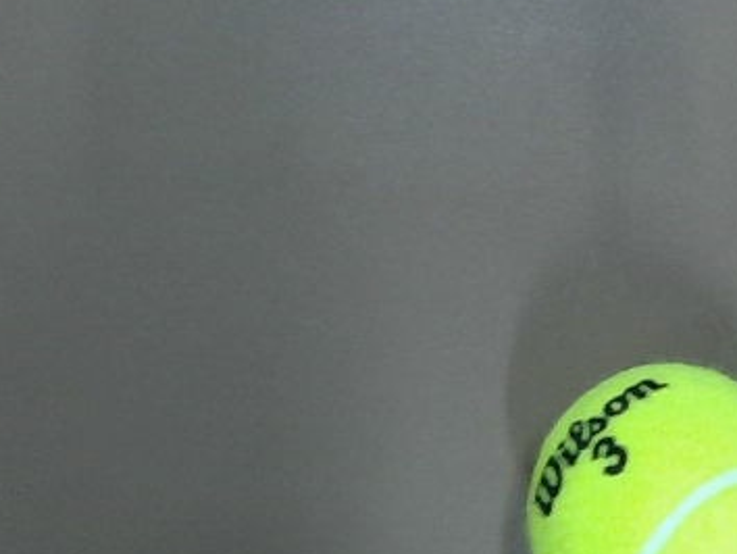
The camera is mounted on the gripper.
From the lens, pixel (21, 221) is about 29.3 centimetres away.
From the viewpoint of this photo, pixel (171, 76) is 28.9 centimetres away.
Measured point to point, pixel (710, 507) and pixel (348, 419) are 10.9 centimetres apart.
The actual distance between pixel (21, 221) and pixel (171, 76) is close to 6.1 centimetres.
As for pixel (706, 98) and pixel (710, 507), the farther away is pixel (706, 98).
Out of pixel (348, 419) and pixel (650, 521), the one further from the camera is pixel (348, 419).
